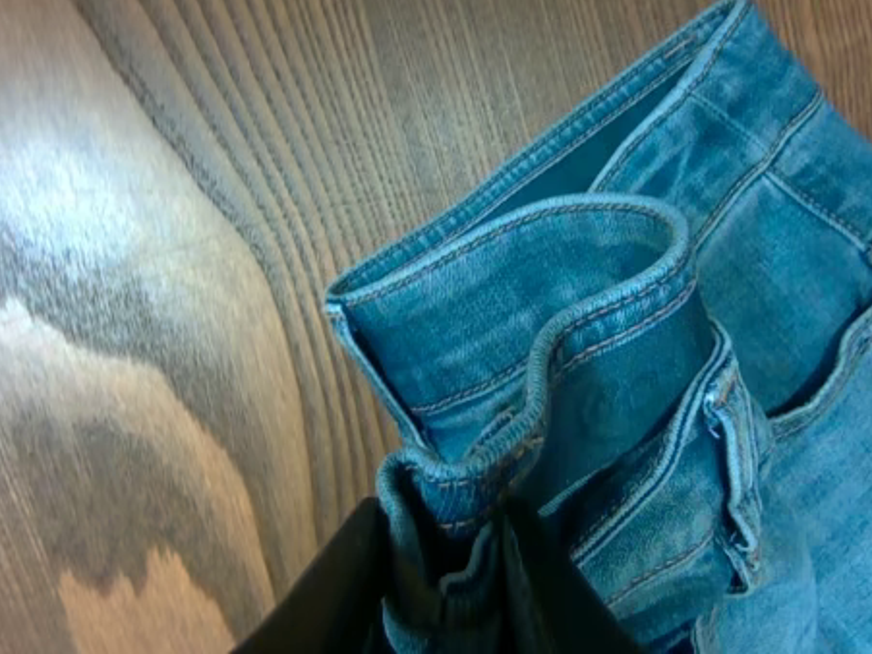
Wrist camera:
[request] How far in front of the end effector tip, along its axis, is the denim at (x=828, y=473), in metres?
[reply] The denim at (x=828, y=473) is 0.084 m ahead.
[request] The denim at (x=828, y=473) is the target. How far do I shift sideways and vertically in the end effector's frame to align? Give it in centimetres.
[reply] Move 12.1 cm to the right and 6.2 cm down.
